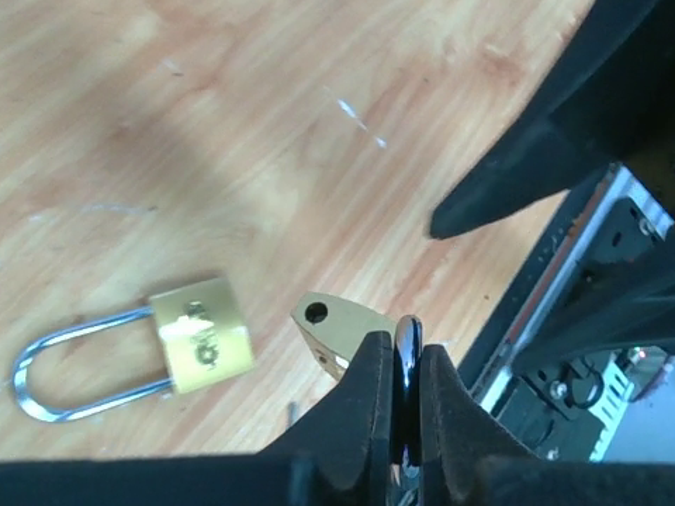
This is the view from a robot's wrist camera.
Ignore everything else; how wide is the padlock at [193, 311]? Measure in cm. 4.5
